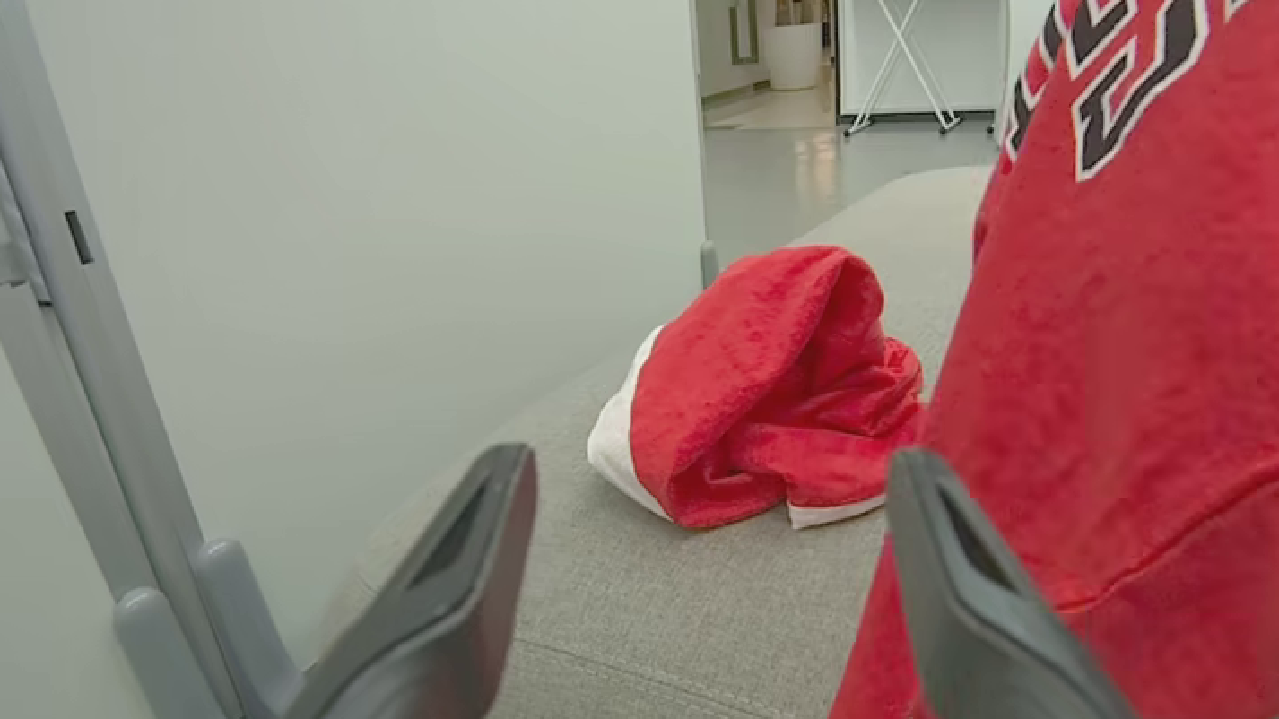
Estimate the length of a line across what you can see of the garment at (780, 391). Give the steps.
Real span ≈ 14.3 cm
Edge pixels: (699, 525), (861, 261)
Apparent span = √((861 - 699)² + (525 - 261)²) = 310 px
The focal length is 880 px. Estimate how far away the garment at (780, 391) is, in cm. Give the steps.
Depth = focal length · real span / apparent span = 880 · 14.3 / 310 = 40.6 cm
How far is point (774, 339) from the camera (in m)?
0.41
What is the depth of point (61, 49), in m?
0.54
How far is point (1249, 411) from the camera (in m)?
0.18
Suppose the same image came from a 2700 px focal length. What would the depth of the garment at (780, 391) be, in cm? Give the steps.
Depth = focal length · real span / apparent span = 2700 · 14.3 / 310 = 124.5 cm
